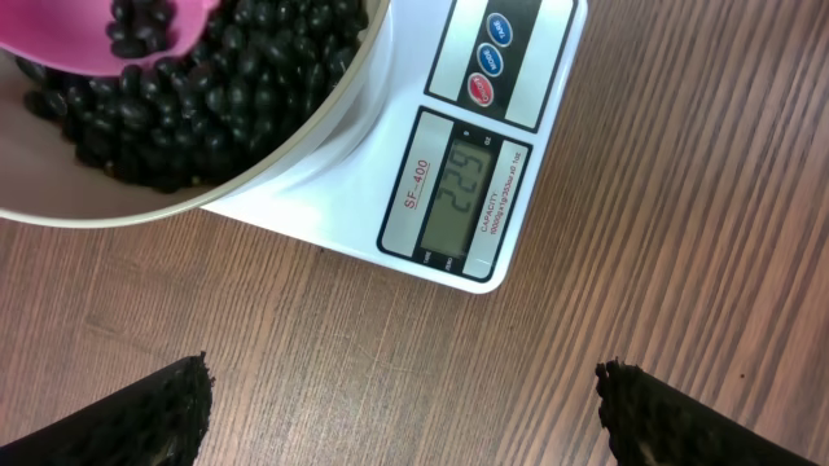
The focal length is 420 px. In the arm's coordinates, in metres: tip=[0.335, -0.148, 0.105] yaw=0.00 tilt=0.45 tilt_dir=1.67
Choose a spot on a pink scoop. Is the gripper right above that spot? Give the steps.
Pink scoop: at (53, 30)
Where the gripper would land: (424, 300)
Offset right in the picture ≈ -0.136 m
Offset up in the picture ≈ 0.106 m
Picture right, in the arm's axes = (cos(yaw), sin(yaw)) = (cos(0.00), sin(0.00)) = (1.000, 0.000)
Picture up, in the arm's axes = (-sin(yaw), cos(yaw)) = (0.000, 1.000)
Move = offset right × picture right + offset up × picture up = -0.136 × (1.000, 0.000) + 0.106 × (0.000, 1.000) = (-0.136, 0.106) m
New position = tip + move = (0.335, -0.148) + (-0.136, 0.106) = (0.199, -0.042) m
Length of the move = √((-0.136)² + 0.106²) = 0.172 m
Lined up (within 0.02 m)? 0.172 ≥ 0.02, so no
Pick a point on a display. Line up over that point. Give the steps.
Display: at (447, 232)
Where the gripper would land: (424, 300)
Offset right in the picture ≈ 0.010 m
Offset up in the picture ≈ 0.034 m
Picture right, in the arm's axes = (cos(yaw), sin(yaw)) = (cos(0.00), sin(0.00)) = (1.000, 0.000)
Picture up, in the arm's axes = (-sin(yaw), cos(yaw)) = (0.000, 1.000)
Move = offset right × picture right + offset up × picture up = 0.010 × (1.000, 0.000) + 0.034 × (0.000, 1.000) = (0.010, 0.034) m
New position = tip + move = (0.335, -0.148) + (0.010, 0.034) = (0.345, -0.114) m
Length of the move = √(0.010² + 0.034²) = 0.035 m
Lined up before moving (within 0.02 m)? 0.035 ≥ 0.02, so no
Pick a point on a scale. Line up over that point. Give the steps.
Scale: at (407, 193)
Where the gripper would land: (424, 300)
Offset right in the picture ≈ -0.008 m
Offset up in the picture ≈ 0.051 m
Picture right, in the arm's axes = (cos(yaw), sin(yaw)) = (cos(0.00), sin(0.00)) = (1.000, 0.000)
Picture up, in the arm's axes = (-sin(yaw), cos(yaw)) = (0.000, 1.000)
Move = offset right × picture right + offset up × picture up = -0.008 × (1.000, 0.000) + 0.051 × (0.000, 1.000) = (-0.008, 0.051) m
New position = tip + move = (0.335, -0.148) + (-0.008, 0.051) = (0.327, -0.097) m
Length of the move = √((-0.008)² + 0.051²) = 0.052 m
Lined up before moving (within 0.02 m)? 0.052 ≥ 0.02, so no
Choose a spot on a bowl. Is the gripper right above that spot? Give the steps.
Bowl: at (58, 193)
Where the gripper would land: (424, 300)
Offset right in the picture ≈ -0.110 m
Offset up in the picture ≈ 0.044 m
Picture right, in the arm's axes = (cos(yaw), sin(yaw)) = (cos(0.00), sin(0.00)) = (1.000, 0.000)
Picture up, in the arm's axes = (-sin(yaw), cos(yaw)) = (0.000, 1.000)
Move = offset right × picture right + offset up × picture up = -0.110 × (1.000, 0.000) + 0.044 × (0.000, 1.000) = (-0.110, 0.044) m
New position = tip + move = (0.335, -0.148) + (-0.110, 0.044) = (0.225, -0.104) m
Length of the move = √((-0.110)² + 0.044²) = 0.118 m
Lined up (within 0.02 m)? 0.118 ≥ 0.02, so no
